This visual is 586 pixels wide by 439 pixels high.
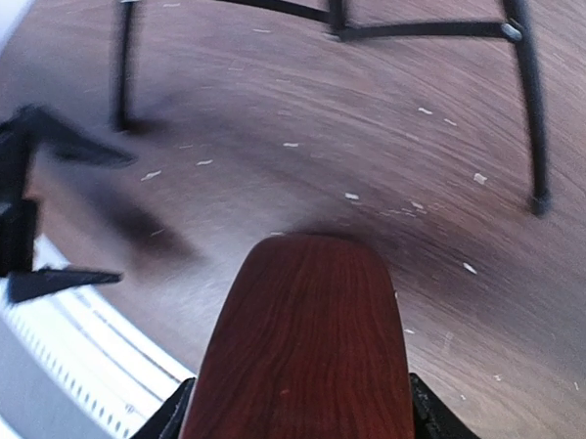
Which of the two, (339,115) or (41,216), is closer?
(339,115)

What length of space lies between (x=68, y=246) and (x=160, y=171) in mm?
133

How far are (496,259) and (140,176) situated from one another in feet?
0.99

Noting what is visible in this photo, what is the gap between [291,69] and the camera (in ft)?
0.85

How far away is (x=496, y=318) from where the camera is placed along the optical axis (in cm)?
21.2

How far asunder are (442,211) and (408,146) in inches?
2.18

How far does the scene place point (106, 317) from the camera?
268 millimetres

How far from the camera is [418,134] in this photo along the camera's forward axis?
235 mm

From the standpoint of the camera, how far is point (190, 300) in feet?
0.83

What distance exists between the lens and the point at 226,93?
0.27 meters

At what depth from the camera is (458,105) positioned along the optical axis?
0.23 m

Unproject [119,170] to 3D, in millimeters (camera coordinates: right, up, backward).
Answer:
(-161, 45, -278)

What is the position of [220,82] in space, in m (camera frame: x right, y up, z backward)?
(-0.063, 0.119, -0.268)

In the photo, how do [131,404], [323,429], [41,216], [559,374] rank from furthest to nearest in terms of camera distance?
1. [41,216]
2. [131,404]
3. [559,374]
4. [323,429]

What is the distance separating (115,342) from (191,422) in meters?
0.25

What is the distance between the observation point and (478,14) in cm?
23.4

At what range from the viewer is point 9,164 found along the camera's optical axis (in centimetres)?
14.5

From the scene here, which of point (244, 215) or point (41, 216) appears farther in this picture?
point (41, 216)

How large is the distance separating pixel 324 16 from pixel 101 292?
30.5 cm

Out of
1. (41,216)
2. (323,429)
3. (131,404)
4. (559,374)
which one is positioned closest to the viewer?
(323,429)

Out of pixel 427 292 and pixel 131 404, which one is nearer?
pixel 427 292

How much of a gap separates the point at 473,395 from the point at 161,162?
0.32 meters

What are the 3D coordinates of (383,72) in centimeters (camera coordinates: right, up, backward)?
(7.4, 11.9, -24.4)
